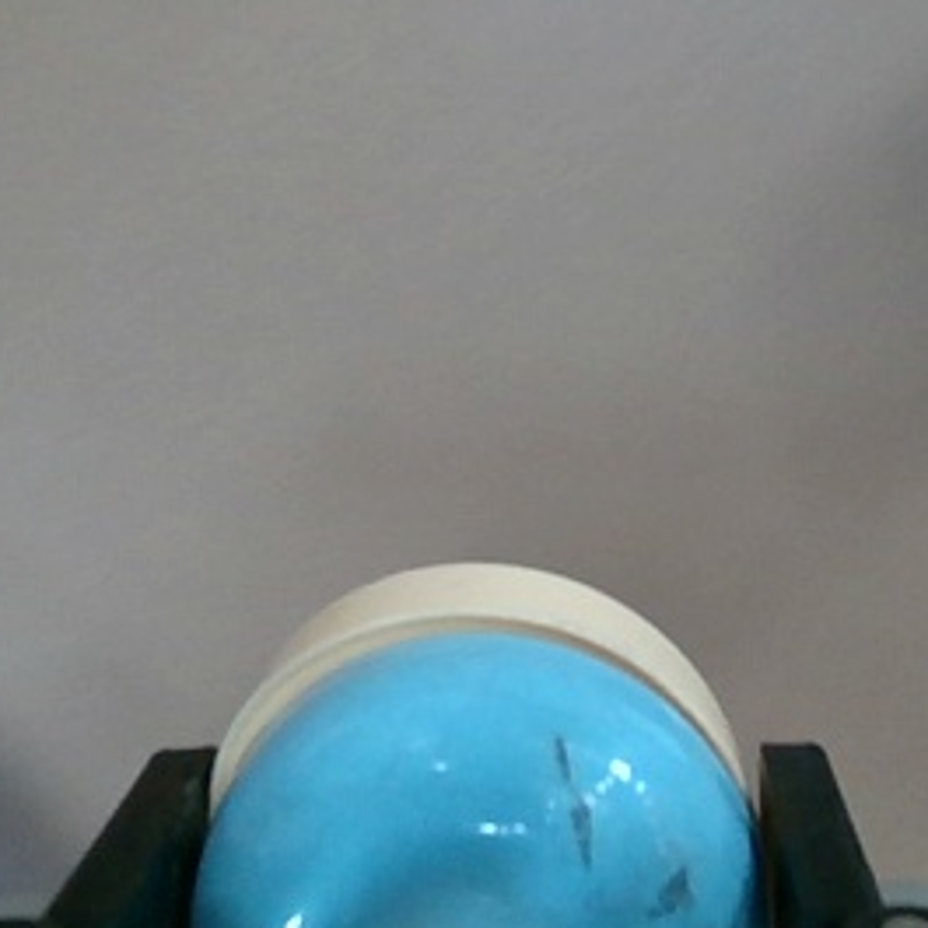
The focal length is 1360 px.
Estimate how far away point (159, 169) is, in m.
0.291
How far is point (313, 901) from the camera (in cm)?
12.2
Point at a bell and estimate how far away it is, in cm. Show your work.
Pixel: (481, 849)
Endpoints: (204, 854), (758, 854)
Size in the image = 758 - 204 = 554 px
Real size ≈ 5.4 cm
Depth = focal length × real size / size in the image = 1360 × 5.4 / 554 = 13.3 cm
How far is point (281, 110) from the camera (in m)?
0.289
